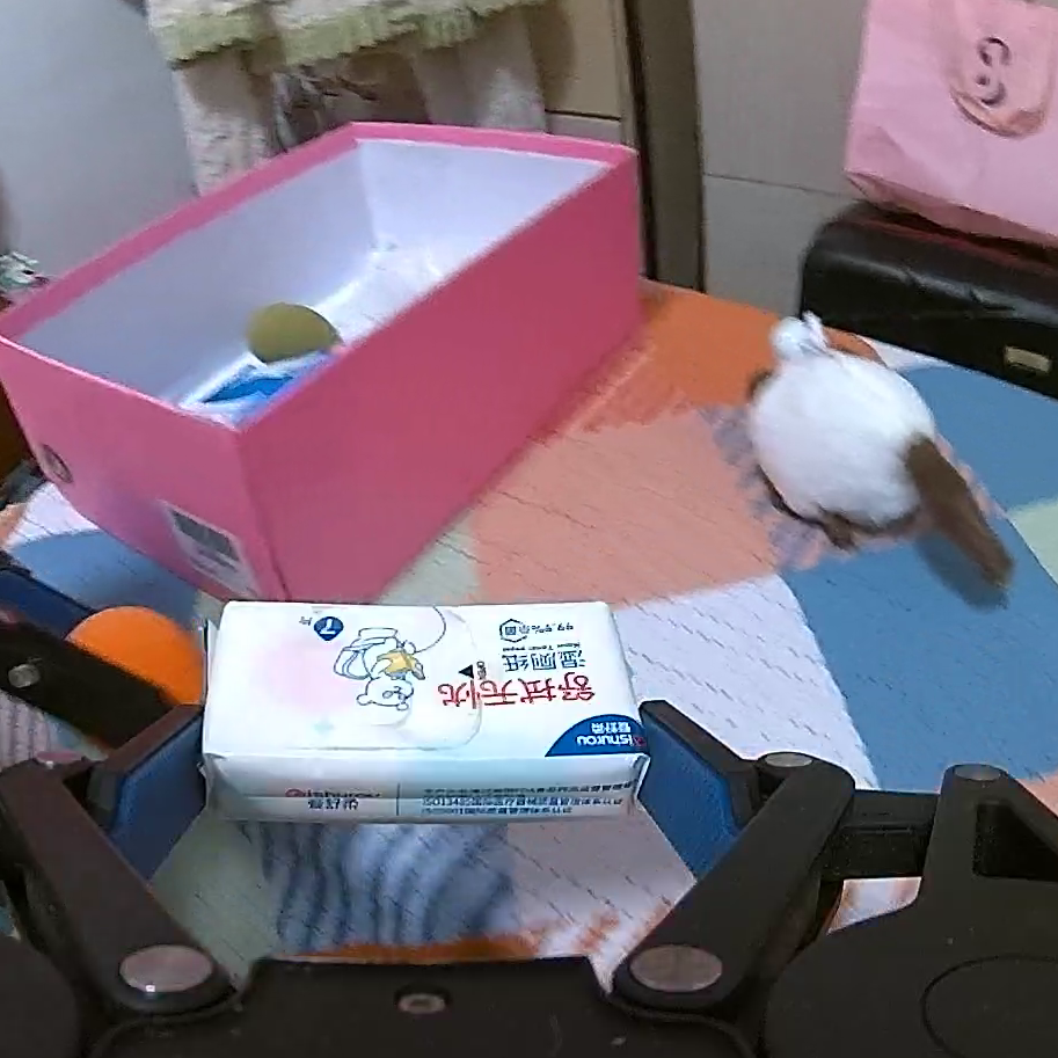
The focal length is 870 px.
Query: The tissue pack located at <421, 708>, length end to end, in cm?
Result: 7.0 centimetres
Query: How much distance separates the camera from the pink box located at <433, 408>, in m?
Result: 0.339 metres
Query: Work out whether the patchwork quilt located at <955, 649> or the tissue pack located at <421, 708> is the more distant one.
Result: the patchwork quilt
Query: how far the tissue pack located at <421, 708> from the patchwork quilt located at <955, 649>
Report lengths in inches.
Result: 9.7 inches
